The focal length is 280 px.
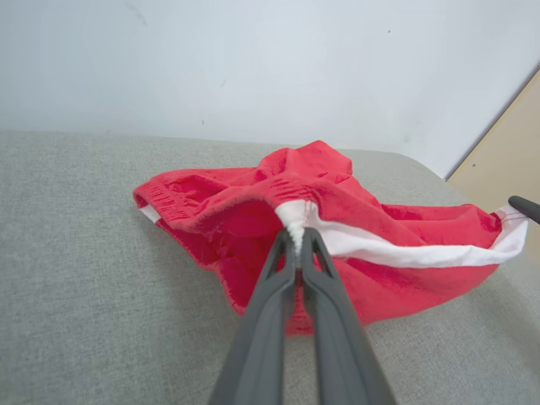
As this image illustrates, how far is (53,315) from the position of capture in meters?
0.15

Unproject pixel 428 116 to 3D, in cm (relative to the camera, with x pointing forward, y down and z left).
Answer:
(98.0, -31.9, -58.9)

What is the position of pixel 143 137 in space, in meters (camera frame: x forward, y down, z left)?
(0.344, -0.078, 0.150)

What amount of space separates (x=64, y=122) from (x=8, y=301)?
1.521 ft

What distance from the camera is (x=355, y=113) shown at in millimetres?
814

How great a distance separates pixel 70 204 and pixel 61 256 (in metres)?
0.05

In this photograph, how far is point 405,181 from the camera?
19.65 inches

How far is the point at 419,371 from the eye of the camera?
0.19 m

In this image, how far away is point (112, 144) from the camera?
309 millimetres

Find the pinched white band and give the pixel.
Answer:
[296, 220]

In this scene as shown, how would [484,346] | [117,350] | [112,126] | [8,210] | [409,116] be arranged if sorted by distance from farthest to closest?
[409,116], [112,126], [484,346], [8,210], [117,350]

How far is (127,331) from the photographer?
0.15 m

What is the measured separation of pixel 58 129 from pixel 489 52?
126.9cm

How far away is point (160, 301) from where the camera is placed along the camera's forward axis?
174 millimetres

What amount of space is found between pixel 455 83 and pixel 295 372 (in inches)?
44.49

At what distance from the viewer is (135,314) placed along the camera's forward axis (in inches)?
6.42

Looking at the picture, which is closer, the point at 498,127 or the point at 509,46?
the point at 509,46

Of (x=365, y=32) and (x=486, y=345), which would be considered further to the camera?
(x=365, y=32)
